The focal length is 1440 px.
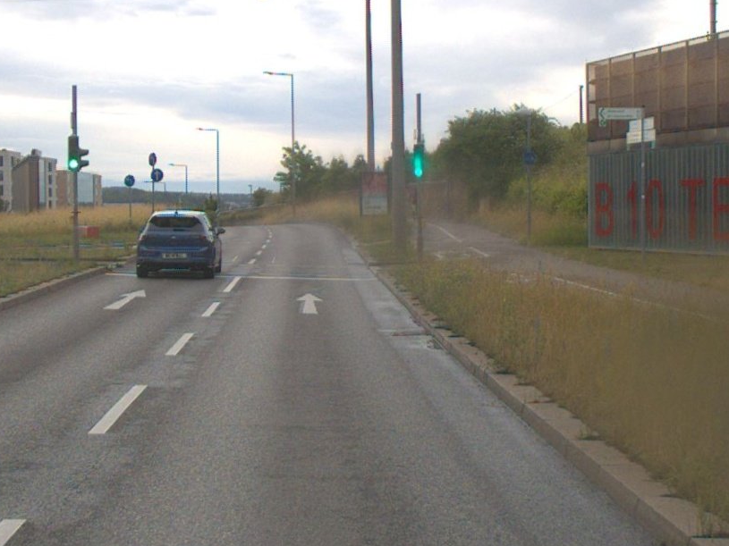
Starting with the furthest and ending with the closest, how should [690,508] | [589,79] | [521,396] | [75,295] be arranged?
[589,79] > [75,295] > [521,396] > [690,508]

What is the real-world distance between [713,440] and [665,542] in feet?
6.28

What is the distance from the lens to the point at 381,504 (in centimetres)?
785

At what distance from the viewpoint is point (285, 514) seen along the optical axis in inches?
297

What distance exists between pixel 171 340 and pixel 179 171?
5124 cm

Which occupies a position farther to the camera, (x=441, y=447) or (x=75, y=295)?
(x=75, y=295)

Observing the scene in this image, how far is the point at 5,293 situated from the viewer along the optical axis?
23.4 meters

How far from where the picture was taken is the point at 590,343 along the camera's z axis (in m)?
12.7

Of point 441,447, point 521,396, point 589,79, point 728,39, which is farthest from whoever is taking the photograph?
point 589,79

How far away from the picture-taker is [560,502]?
316 inches

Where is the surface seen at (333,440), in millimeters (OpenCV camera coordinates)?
(-219, 1100, 10029)

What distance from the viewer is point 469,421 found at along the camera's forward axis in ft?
37.0

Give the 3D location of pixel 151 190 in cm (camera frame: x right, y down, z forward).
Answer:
(-1003, -370, 6751)

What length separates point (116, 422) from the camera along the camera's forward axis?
10620 mm

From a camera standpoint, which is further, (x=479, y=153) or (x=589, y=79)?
(x=479, y=153)

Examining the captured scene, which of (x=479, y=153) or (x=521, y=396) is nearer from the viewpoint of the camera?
(x=521, y=396)

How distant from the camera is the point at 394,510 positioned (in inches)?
303

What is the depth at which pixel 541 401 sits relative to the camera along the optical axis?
11.5m

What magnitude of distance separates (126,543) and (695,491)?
8.94ft

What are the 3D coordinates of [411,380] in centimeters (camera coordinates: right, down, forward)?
(44, 98, 1395)

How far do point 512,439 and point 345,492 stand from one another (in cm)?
252

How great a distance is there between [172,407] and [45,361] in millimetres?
3655

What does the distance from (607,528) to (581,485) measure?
110cm
